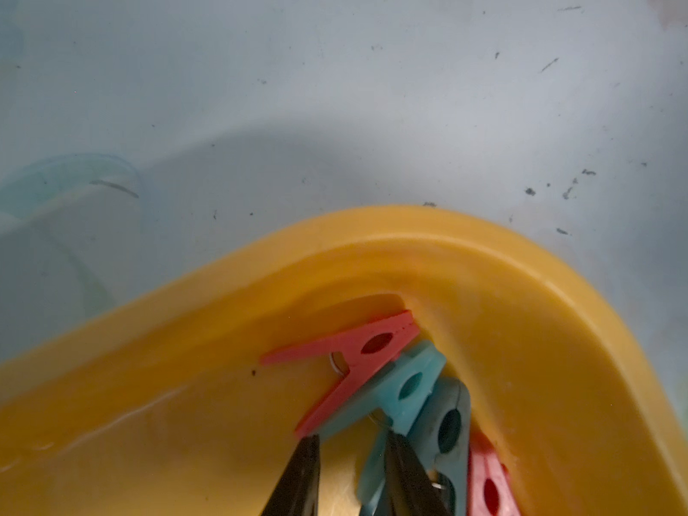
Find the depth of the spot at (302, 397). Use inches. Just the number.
4

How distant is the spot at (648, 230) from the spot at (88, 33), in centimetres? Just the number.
23

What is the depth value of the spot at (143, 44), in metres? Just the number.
0.12

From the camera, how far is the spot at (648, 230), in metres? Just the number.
0.11

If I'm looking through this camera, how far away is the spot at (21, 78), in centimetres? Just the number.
12

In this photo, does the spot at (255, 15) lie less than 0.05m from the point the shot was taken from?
No

